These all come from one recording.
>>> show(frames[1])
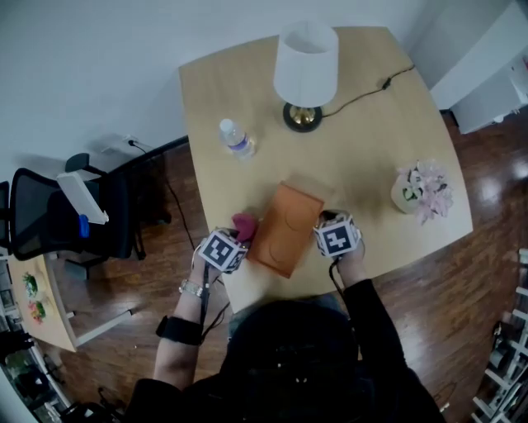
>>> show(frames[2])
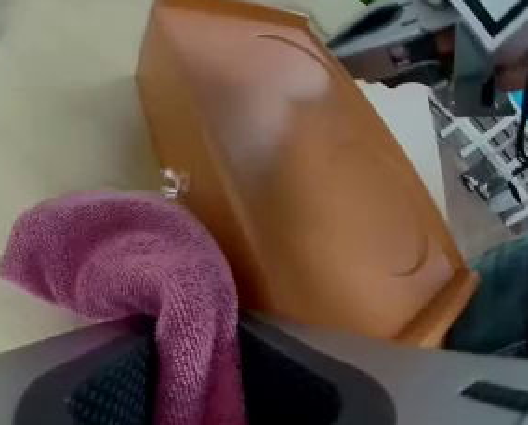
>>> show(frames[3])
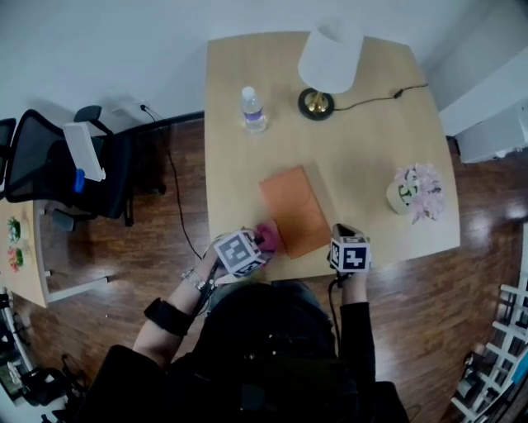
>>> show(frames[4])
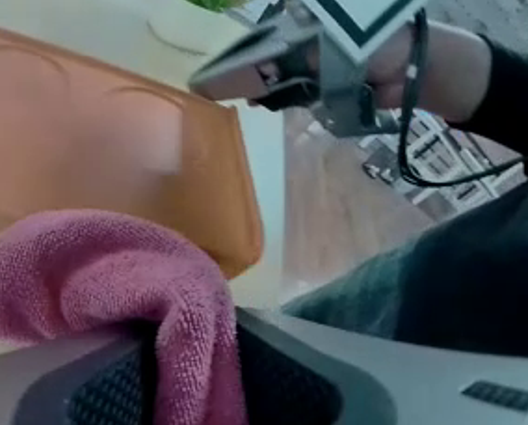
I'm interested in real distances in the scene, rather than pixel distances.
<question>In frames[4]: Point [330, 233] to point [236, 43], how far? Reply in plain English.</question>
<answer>Looks like 1799 millimetres.</answer>
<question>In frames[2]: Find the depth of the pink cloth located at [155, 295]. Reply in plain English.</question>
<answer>I'd say 86 millimetres.</answer>
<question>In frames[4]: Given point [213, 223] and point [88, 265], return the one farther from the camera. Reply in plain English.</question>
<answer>Looks like point [213, 223].</answer>
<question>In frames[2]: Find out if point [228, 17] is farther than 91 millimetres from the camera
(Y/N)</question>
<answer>Y</answer>
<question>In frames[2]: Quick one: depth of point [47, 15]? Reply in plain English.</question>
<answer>Point [47, 15] sits about 174 millimetres away.</answer>
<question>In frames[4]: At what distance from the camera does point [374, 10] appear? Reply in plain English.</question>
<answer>The camera is 144 millimetres from point [374, 10].</answer>
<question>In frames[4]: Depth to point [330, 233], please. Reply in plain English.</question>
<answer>That's 1939 millimetres.</answer>
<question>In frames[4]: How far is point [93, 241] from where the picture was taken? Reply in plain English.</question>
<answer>About 92 millimetres.</answer>
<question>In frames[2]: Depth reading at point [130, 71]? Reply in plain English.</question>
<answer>I'd say 198 millimetres.</answer>
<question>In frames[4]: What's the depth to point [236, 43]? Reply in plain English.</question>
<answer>Point [236, 43] sits about 226 millimetres away.</answer>
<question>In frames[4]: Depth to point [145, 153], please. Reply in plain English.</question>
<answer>161 millimetres from the camera.</answer>
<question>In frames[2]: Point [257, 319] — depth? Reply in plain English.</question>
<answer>Close to 103 millimetres.</answer>
